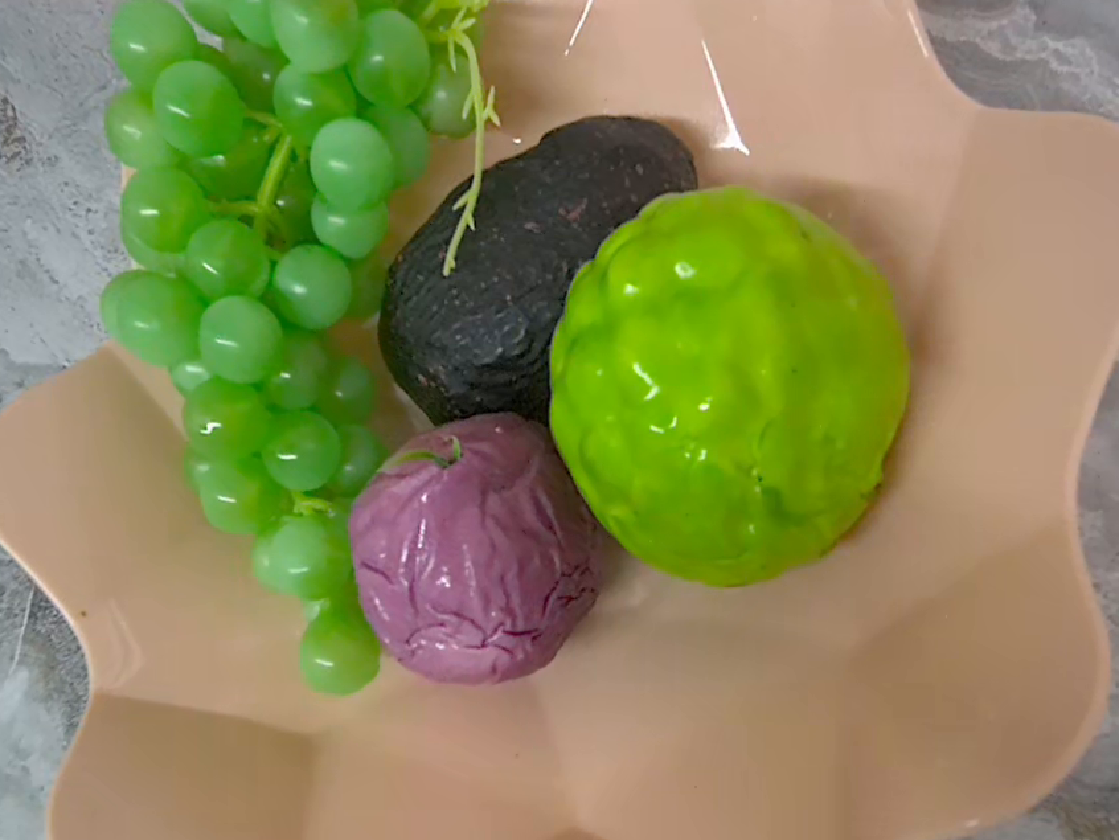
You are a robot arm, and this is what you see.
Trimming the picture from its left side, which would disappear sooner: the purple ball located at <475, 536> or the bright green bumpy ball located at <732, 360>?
the purple ball
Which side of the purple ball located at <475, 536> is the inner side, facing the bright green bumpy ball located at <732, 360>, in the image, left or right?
right
